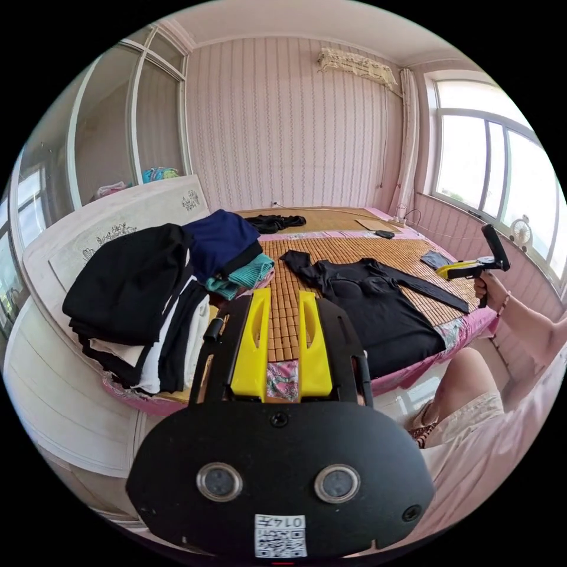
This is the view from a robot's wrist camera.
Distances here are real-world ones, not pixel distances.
Q: How far do you reckon the point at (424, 216) is from the point at (284, 279)?
A: 2.041 m
Q: what's the real distance the point at (274, 237) to the point at (360, 304)
A: 0.703 m
Q: farther from camera: the point at (424, 216) than the point at (391, 273)?
A: Yes
Q: Find the distance between the point at (360, 304) and the camera.
A: 0.549 m
